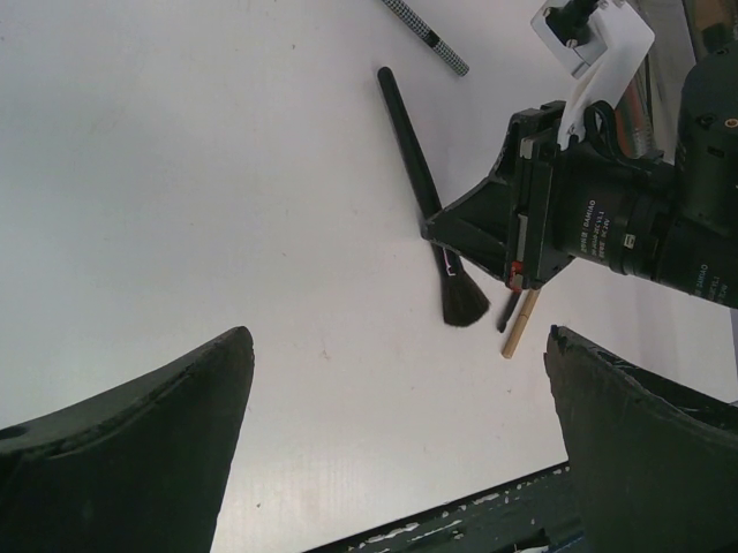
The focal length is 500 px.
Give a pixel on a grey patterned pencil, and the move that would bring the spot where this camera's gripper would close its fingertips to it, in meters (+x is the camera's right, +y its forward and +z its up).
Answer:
[443, 50], offset (0.049, 0.233, 0.195)

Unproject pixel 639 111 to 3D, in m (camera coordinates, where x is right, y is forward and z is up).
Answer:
(0.309, 0.543, 0.189)

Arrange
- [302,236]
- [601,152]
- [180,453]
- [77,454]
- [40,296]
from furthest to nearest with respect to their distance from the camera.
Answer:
[302,236] → [601,152] → [40,296] → [180,453] → [77,454]

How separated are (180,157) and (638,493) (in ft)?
0.821

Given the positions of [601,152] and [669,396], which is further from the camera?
[601,152]

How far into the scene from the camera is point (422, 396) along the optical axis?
338 mm

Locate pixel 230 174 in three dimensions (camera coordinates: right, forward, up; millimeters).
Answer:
(-76, 277, 56)

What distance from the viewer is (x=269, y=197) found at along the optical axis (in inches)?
11.38

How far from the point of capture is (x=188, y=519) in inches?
4.21

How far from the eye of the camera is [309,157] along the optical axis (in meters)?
0.307

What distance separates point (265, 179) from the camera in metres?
0.289

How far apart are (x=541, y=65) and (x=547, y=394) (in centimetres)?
31.2

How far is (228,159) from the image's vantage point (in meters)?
0.278

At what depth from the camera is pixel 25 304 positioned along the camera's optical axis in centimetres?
21.9

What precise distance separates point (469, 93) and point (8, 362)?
35.1cm

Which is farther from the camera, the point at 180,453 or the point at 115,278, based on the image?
the point at 115,278

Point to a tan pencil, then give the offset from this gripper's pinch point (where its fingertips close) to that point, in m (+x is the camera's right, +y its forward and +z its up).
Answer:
(520, 324), offset (0.117, 0.253, -0.021)

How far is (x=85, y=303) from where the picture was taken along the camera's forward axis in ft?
0.760

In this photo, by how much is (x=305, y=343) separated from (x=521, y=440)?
0.213 meters
